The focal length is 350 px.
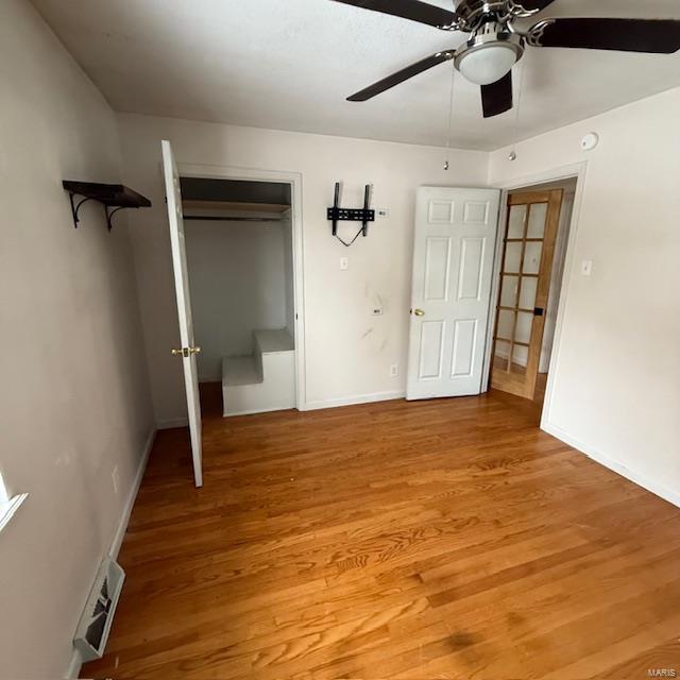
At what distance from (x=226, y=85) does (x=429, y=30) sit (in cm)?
116

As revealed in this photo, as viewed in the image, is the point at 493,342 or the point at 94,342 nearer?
the point at 94,342

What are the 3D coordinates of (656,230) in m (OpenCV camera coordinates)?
(1.93, -0.67, 2.16)

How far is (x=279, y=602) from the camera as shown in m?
1.52

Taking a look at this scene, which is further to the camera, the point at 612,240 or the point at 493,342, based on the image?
the point at 493,342

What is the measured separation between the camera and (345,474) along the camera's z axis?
2404 millimetres

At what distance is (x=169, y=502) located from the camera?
6.97 feet

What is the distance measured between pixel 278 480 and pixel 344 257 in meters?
1.89

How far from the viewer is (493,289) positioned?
11.6 feet

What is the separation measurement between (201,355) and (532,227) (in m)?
3.73

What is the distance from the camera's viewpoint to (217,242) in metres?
3.79

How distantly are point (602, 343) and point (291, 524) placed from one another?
95.4 inches

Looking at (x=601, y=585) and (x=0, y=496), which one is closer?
(x=0, y=496)

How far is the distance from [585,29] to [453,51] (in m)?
0.42

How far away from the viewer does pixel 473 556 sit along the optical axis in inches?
69.1

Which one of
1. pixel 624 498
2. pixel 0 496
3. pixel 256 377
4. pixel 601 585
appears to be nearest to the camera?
pixel 0 496

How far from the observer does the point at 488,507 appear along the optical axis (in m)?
2.09

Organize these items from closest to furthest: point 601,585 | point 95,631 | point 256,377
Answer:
point 95,631 → point 601,585 → point 256,377

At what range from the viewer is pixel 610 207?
240cm

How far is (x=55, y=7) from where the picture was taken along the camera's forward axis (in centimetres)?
138

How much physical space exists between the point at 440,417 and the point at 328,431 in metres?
1.05

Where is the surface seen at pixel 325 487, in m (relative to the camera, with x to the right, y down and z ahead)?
(-0.09, 0.95, 2.28)

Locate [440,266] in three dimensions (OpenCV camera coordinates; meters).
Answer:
(0.94, -0.69, 3.32)
